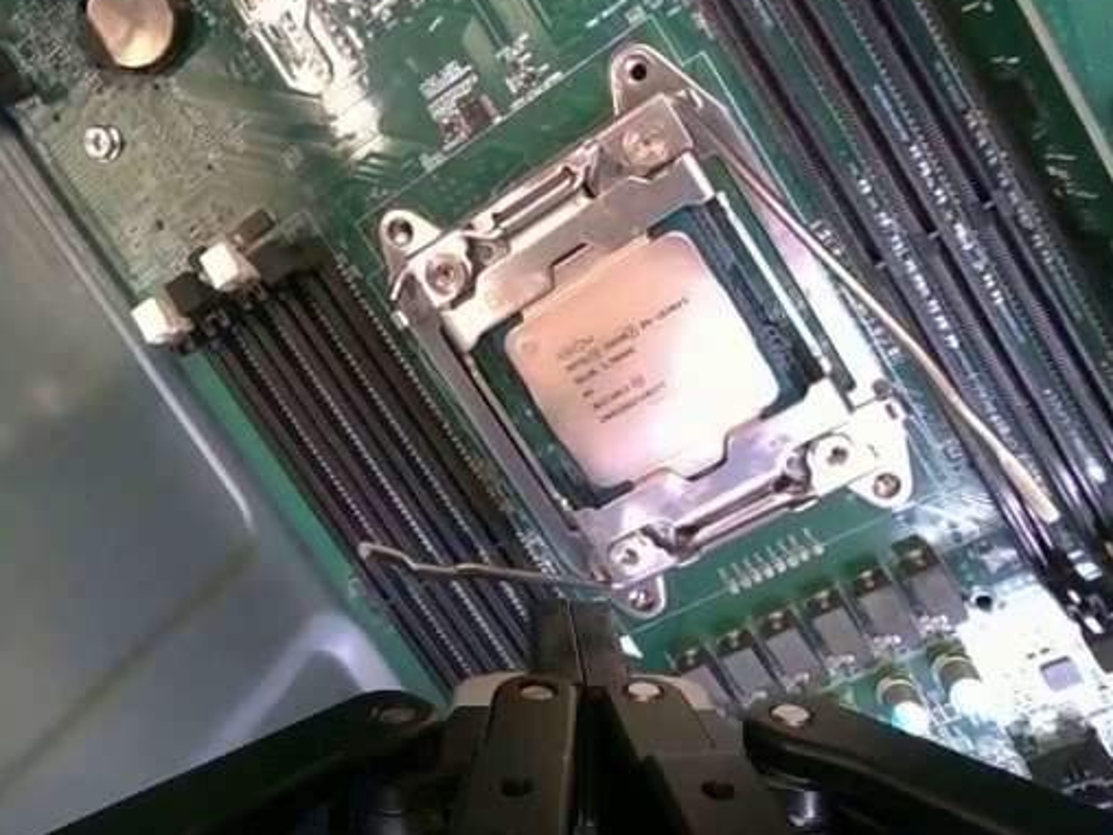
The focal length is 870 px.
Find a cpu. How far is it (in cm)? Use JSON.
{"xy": [645, 375], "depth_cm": 16.8}
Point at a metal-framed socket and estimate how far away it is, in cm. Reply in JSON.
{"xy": [463, 279], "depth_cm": 17.0}
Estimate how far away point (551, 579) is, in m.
0.191
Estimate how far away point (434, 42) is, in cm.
16.7
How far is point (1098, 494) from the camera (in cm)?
16.0
